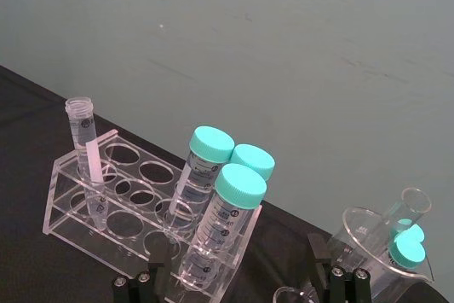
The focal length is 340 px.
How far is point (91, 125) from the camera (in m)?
0.242
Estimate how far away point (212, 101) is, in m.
0.807
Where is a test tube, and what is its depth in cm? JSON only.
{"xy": [210, 145], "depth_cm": 25.0}
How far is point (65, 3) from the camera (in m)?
0.825
